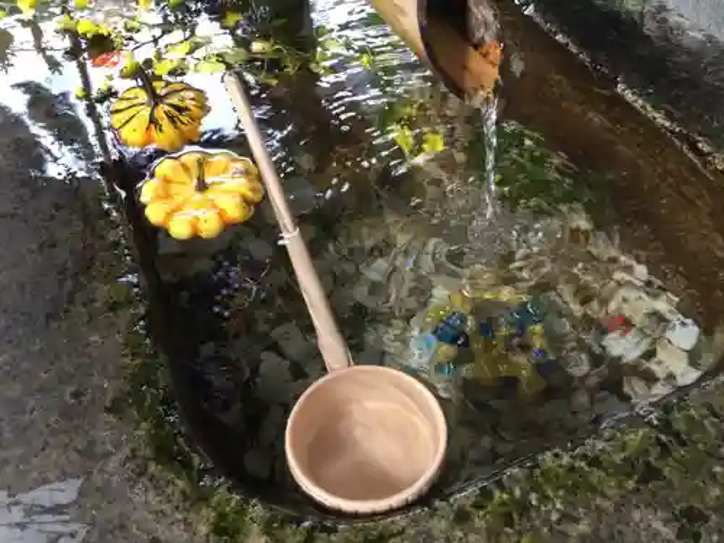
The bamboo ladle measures 3.4 inches across.
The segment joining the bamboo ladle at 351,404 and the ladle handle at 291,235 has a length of 5.9 inches.
